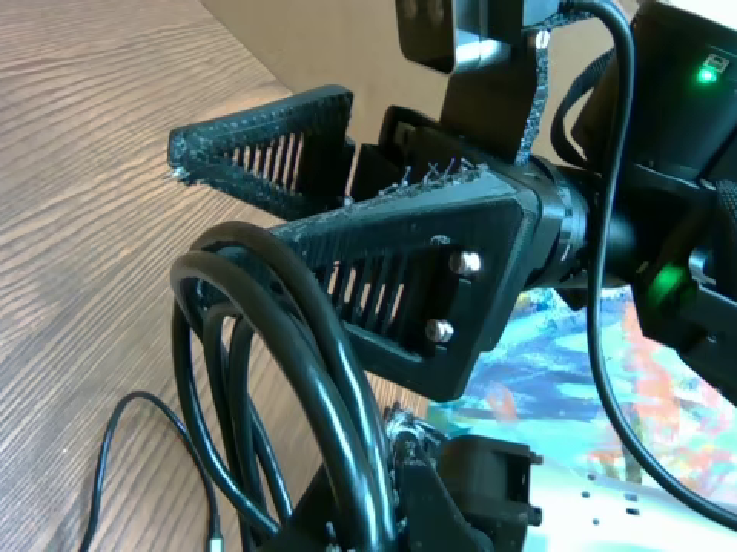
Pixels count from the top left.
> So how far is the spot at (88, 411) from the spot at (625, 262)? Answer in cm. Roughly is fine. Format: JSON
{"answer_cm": 35}
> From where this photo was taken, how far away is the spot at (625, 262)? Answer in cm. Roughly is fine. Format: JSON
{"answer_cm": 22}
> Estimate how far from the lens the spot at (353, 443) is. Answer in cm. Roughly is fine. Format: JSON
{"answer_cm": 7}
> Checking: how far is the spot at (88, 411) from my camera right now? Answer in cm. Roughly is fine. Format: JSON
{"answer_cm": 35}
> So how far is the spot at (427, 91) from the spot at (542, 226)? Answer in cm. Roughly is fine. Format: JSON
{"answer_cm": 67}
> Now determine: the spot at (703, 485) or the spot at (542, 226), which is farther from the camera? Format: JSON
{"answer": "spot at (703, 485)"}
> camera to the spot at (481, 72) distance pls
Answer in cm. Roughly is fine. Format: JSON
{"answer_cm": 18}
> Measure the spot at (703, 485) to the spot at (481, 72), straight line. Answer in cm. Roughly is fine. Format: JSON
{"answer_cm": 124}
